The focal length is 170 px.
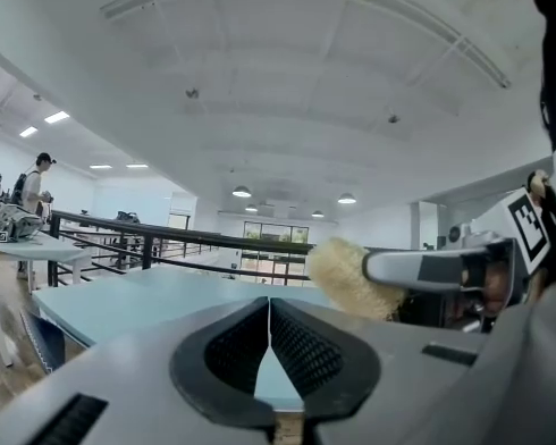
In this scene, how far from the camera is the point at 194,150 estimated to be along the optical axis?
3.923 m

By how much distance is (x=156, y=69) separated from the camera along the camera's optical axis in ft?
5.936

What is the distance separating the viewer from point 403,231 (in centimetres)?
405.5

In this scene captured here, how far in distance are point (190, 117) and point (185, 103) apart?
1.443 ft

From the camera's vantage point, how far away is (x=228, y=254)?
6640 mm

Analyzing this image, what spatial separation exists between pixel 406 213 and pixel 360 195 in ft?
6.763

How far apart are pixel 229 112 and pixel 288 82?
1.402 m

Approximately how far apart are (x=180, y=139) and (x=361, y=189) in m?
5.753

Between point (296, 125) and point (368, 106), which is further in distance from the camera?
point (296, 125)

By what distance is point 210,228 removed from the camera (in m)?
6.111

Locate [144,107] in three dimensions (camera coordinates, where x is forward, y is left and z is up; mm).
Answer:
(1974, 2131, 1854)

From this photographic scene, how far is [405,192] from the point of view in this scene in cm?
392.2

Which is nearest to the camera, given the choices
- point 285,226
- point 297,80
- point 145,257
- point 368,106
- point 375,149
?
point 145,257

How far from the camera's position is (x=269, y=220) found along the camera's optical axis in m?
6.413

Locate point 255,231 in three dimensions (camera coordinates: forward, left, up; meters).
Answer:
(6.357, 0.822, -0.321)

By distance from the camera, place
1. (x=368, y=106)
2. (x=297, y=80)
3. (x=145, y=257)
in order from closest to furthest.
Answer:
(x=145, y=257) < (x=297, y=80) < (x=368, y=106)

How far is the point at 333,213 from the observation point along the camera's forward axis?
20.934 ft

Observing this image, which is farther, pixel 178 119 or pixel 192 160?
pixel 192 160

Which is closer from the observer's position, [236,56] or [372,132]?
[236,56]

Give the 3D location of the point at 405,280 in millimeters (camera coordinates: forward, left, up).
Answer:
(112, -96, -45)

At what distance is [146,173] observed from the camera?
4.583m

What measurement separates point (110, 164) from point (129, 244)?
3.842 metres

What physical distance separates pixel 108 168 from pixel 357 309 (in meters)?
7.360
